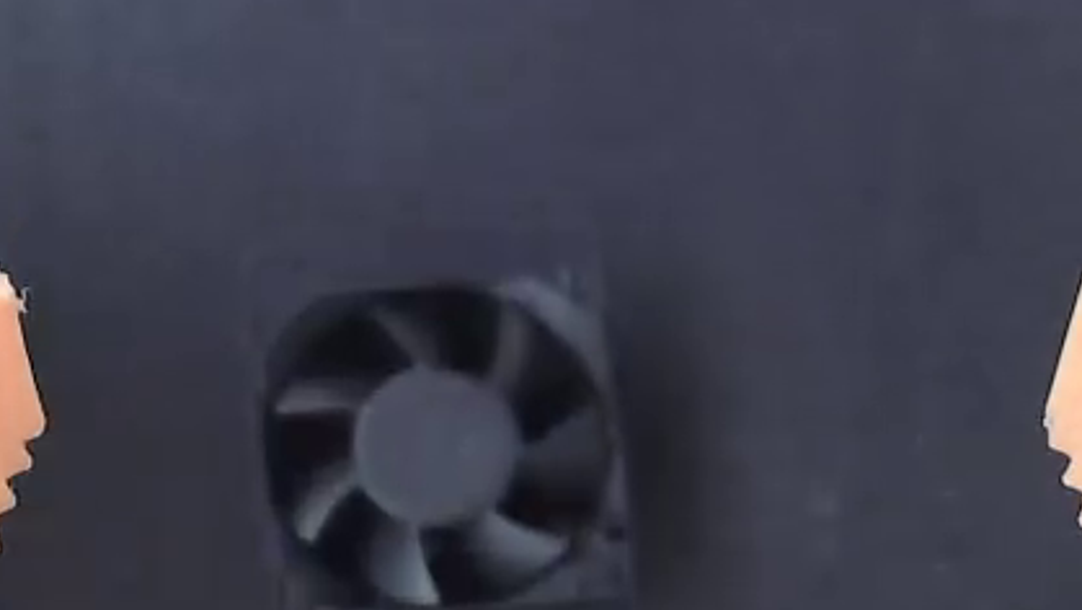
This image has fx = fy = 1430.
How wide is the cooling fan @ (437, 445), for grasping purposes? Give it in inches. About 3.6 inches.
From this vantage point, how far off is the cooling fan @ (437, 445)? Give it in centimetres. About 35.9 centimetres.
